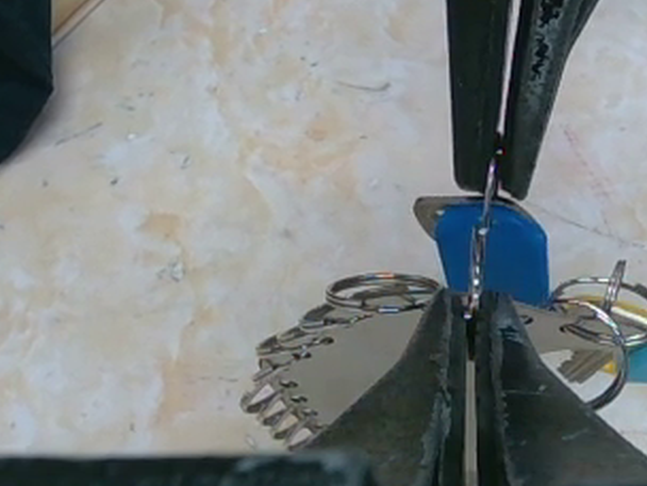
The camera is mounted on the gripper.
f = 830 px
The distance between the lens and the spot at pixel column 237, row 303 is 0.358 m.
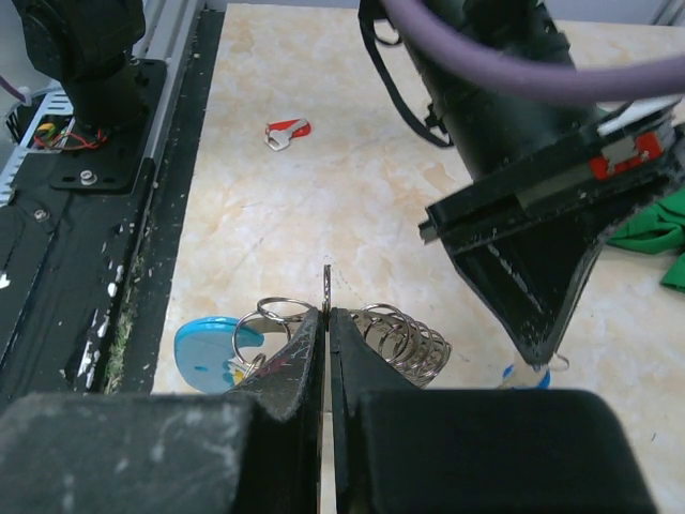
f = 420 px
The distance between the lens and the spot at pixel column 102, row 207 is 0.371 m.
